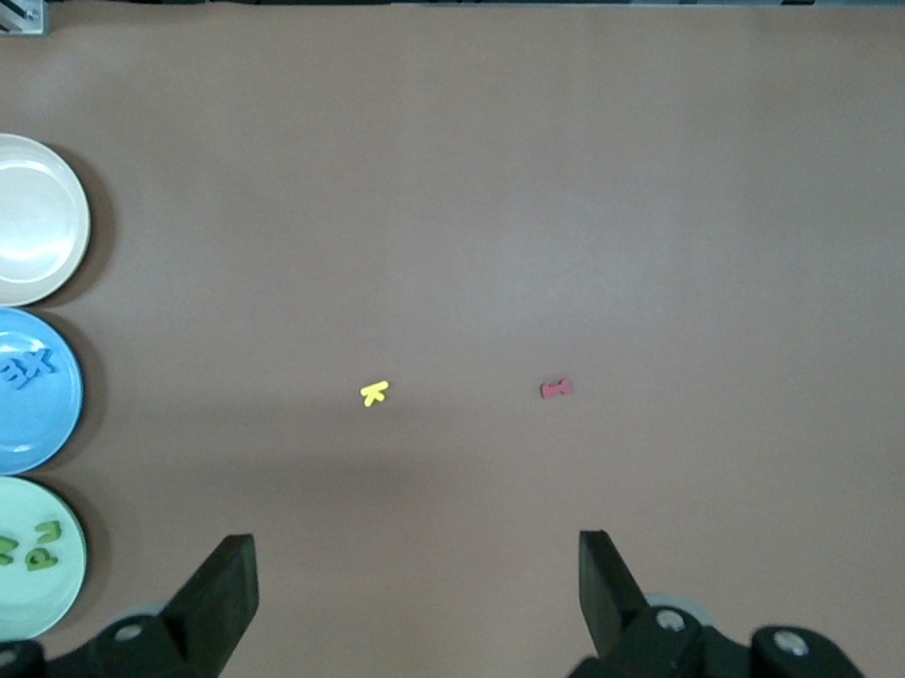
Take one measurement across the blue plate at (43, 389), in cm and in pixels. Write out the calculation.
Real size ≈ 16.5 cm
Opposite edges: (41, 321), (41, 462)
Size in pixels = 462 − 321 = 141 px
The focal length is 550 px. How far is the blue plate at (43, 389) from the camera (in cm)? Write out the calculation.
Distance = focal length × real size ÷ size in pixels = 550 × 16.5 ÷ 141 = 64.4 cm
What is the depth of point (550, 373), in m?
0.644
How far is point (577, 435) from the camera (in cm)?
64.6
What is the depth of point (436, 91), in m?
0.637
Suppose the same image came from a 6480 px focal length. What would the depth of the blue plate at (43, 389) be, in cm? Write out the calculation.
Distance = focal length × real size ÷ size in pixels = 6480 × 16.5 ÷ 141 = 758.3 cm
